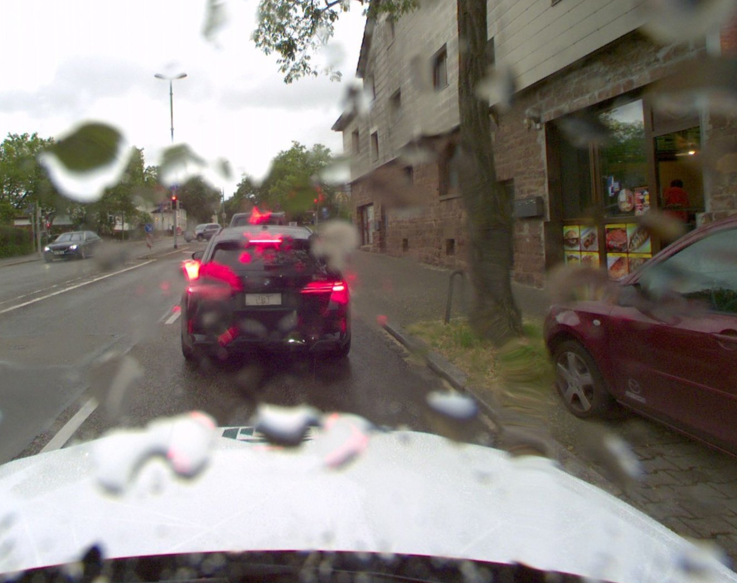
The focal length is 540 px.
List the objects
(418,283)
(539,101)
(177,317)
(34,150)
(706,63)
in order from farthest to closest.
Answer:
(34,150)
(418,283)
(539,101)
(706,63)
(177,317)

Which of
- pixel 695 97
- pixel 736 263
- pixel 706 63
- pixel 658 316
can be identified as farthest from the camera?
pixel 695 97

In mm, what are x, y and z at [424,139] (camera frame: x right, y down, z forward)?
(1488, -4269, 15578)

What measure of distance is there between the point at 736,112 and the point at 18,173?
181 ft

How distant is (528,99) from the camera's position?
10.7 metres

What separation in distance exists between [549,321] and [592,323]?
60 cm

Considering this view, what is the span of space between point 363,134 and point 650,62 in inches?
619

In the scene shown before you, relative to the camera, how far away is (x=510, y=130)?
11489mm

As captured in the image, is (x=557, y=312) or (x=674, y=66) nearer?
(x=557, y=312)

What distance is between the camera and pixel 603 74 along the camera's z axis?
8.71 meters

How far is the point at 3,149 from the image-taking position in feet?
153

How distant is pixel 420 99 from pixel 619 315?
43.3 ft

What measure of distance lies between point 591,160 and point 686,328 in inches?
273

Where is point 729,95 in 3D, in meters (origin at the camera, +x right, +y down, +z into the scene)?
(3.94, -2.22, 6.79)

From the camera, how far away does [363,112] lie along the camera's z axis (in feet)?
73.7

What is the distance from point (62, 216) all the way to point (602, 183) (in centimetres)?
5494

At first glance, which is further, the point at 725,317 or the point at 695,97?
the point at 695,97

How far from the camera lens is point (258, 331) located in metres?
5.33

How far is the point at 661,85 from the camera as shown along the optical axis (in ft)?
25.9

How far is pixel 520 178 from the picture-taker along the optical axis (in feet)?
37.1

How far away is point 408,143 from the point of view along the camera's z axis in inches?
671

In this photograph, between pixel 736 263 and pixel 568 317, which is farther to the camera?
pixel 568 317

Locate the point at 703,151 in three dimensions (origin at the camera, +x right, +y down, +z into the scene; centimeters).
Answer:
(387, -169, 722)
